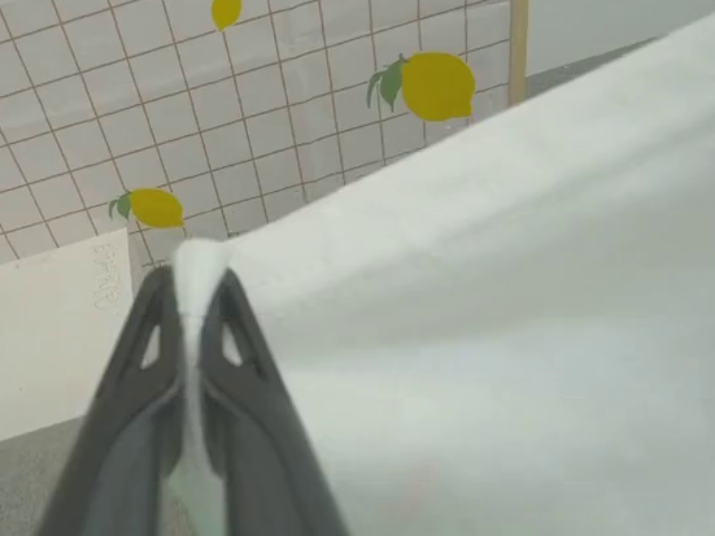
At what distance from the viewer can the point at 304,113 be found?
70.9 centimetres

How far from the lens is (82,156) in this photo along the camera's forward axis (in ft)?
2.10

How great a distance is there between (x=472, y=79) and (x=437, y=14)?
0.09 metres

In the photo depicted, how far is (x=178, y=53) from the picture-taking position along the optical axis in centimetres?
61.6

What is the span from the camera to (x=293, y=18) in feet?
2.11

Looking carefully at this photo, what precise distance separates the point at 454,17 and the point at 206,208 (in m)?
0.33

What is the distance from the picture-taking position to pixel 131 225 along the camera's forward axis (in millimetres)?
713

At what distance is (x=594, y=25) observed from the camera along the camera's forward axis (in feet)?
3.25

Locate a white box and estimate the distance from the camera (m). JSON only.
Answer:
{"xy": [20, 353], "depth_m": 0.570}

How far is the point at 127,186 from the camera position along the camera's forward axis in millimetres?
680

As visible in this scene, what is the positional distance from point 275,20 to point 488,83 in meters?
0.26

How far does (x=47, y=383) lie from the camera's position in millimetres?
537

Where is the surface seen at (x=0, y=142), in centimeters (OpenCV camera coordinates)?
(-36.6, -13.3, 59.5)

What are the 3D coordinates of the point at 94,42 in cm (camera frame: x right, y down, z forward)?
(-25.0, -22.3, 57.5)

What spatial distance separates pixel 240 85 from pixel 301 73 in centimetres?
6.6
